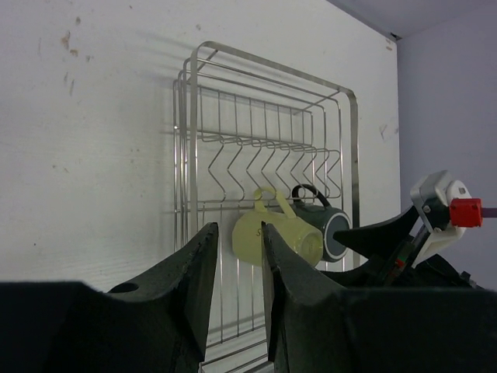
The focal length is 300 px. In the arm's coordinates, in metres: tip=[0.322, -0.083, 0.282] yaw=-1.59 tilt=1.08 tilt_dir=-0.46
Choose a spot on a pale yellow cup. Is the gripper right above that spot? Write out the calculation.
Pale yellow cup: pixel (300, 236)
Going straight down, the gripper lands at: (99, 223)
Error right in the picture ~ 0.196 m
Error up in the picture ~ -0.015 m
Picture right, in the arm's axes = (cos(yaw), sin(yaw)) = (cos(-1.59), sin(-1.59)) = (-0.019, -1.000)
Picture up, in the arm's axes = (-sin(yaw), cos(yaw)) = (1.000, -0.019)
Move = error right * picture right + error up * picture up = 0.196 * (-0.019, -1.000) + (-0.015) * (1.000, -0.019) = (-0.019, -0.196) m
New position = tip + move = (0.322, -0.083) + (-0.019, -0.196) = (0.303, -0.279) m
Distance to move = sqrt((-0.019)**2 + (-0.196)**2) = 0.197 m
Lined up (within 0.02 m)? 0.197 >= 0.02, so no
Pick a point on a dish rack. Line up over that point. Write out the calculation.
Dish rack: pixel (259, 122)
Going straight down, the gripper lands at: (99, 223)
Error right in the picture ~ 0.242 m
Error up in the picture ~ 0.169 m
Picture right, in the arm's axes = (cos(yaw), sin(yaw)) = (cos(-1.59), sin(-1.59)) = (-0.019, -1.000)
Picture up, in the arm's axes = (-sin(yaw), cos(yaw)) = (1.000, -0.019)
Move = error right * picture right + error up * picture up = 0.242 * (-0.019, -1.000) + 0.169 * (1.000, -0.019) = (0.164, -0.245) m
New position = tip + move = (0.322, -0.083) + (0.164, -0.245) = (0.486, -0.328) m
Distance to move = sqrt(0.164**2 + (-0.245)**2) = 0.295 m
Lined up already (within 0.02 m)? 0.295 >= 0.02, so no
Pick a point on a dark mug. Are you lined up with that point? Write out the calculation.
Dark mug: pixel (327, 217)
Going straight down, the gripper lands at: (99, 223)
Error right in the picture ~ 0.280 m
Error up in the picture ~ 0.007 m
Picture right, in the arm's axes = (cos(yaw), sin(yaw)) = (cos(-1.59), sin(-1.59)) = (-0.019, -1.000)
Picture up, in the arm's axes = (-sin(yaw), cos(yaw)) = (1.000, -0.019)
Move = error right * picture right + error up * picture up = 0.280 * (-0.019, -1.000) + 0.007 * (1.000, -0.019) = (0.002, -0.280) m
New position = tip + move = (0.322, -0.083) + (0.002, -0.280) = (0.324, -0.363) m
Distance to move = sqrt(0.002**2 + (-0.280)**2) = 0.280 m
Lined up (within 0.02 m)? 0.280 >= 0.02, so no
